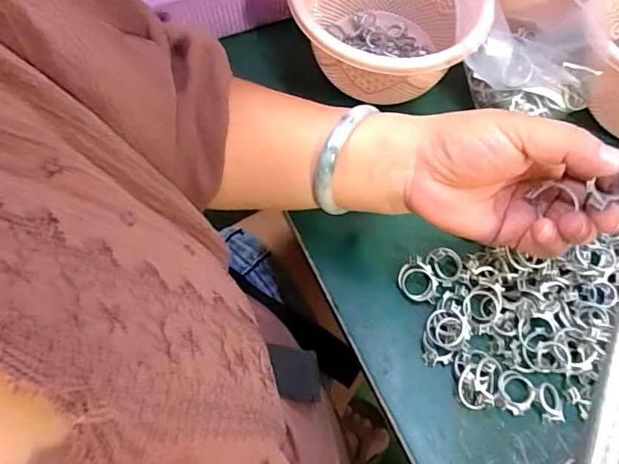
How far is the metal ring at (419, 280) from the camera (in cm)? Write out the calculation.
Opposite edges: (418, 256), (418, 304)
Real size ≈ 3.2 cm
Size in pixels = 304 − 256 = 48 px
Focal length ≈ 490 px
Depth = focal length × real size ÷ size in pixels = 490 × 3.2 ÷ 48 = 32.7 cm
